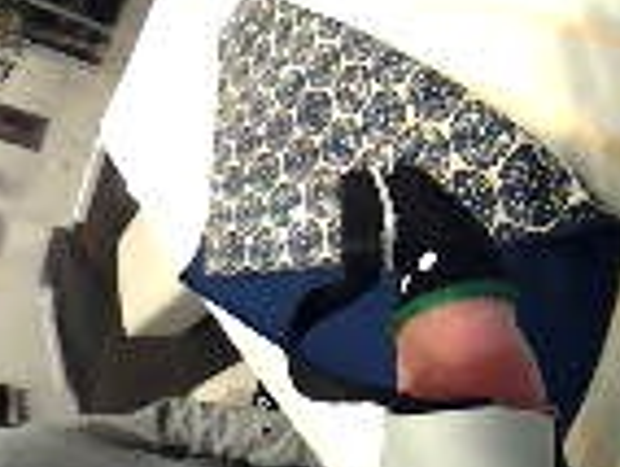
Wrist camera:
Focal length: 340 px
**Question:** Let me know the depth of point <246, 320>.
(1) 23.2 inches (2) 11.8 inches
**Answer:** 2

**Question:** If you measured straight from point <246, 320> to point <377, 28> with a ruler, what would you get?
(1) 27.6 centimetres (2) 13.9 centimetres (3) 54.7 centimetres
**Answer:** 1

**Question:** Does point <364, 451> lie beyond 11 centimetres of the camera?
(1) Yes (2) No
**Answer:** 1

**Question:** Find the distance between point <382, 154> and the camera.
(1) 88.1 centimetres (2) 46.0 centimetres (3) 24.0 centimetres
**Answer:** 3

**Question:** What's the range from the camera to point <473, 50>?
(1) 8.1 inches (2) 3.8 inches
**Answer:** 1

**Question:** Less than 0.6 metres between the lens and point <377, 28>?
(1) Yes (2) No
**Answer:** 1

